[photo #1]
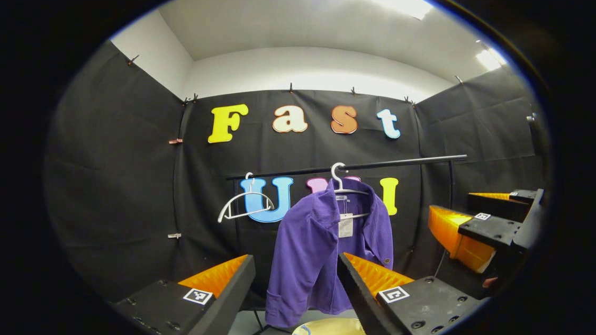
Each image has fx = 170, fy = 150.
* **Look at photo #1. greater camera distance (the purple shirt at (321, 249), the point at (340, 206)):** the point at (340, 206)
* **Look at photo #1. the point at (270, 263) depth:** 978 millimeters
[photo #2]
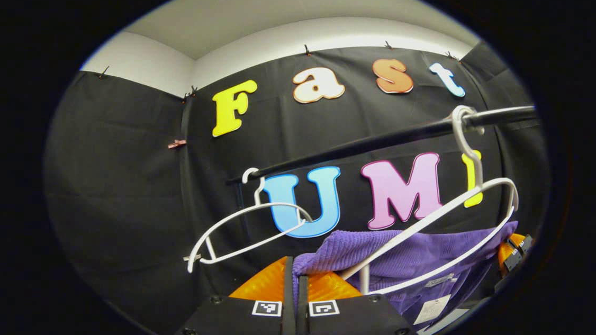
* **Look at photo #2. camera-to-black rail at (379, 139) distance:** 166 millimeters
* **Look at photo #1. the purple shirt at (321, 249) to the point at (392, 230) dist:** 821 millimeters
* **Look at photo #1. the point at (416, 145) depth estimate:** 1062 millimeters
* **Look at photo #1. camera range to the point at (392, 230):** 971 millimeters
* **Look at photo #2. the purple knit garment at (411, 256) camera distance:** 128 millimeters
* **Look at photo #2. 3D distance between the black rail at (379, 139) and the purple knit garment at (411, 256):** 150 millimeters
